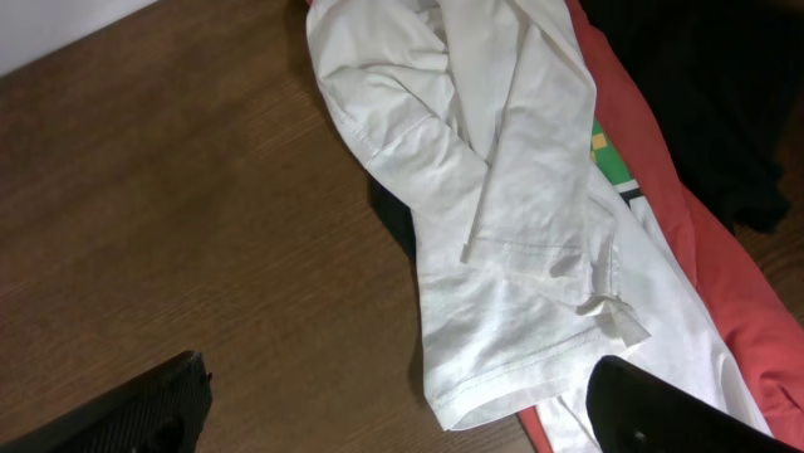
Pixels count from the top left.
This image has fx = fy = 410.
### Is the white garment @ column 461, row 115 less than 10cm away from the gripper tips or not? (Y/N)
N.

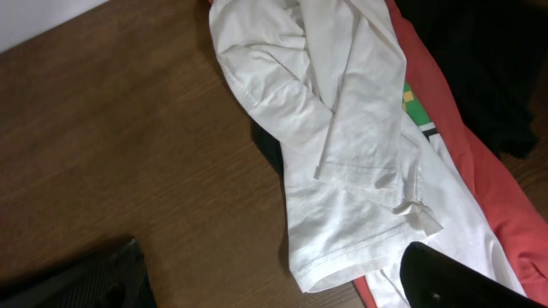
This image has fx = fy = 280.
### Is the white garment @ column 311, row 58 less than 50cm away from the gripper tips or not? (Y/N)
Y.

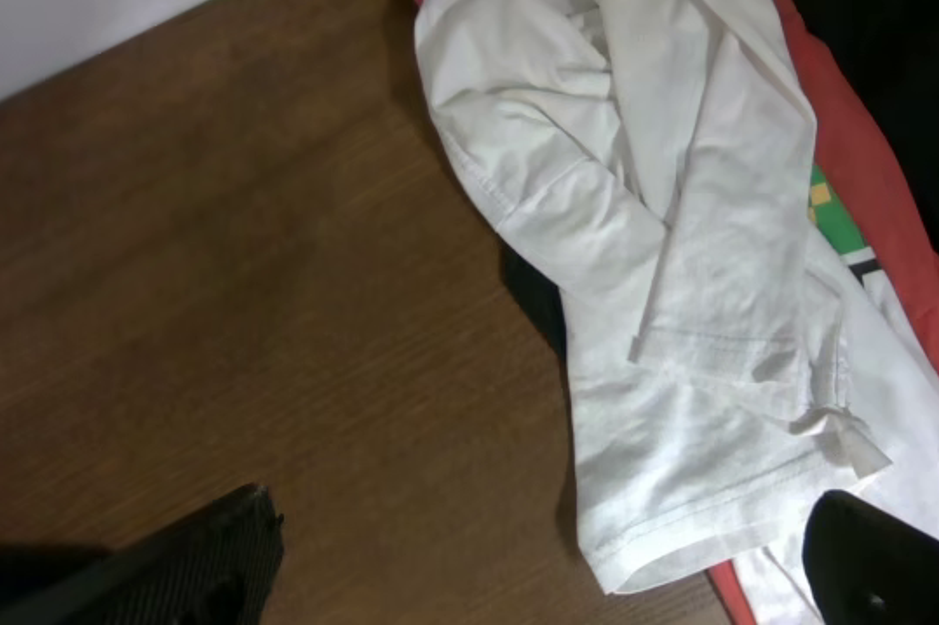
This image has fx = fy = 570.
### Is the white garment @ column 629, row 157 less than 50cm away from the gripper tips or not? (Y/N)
Y.

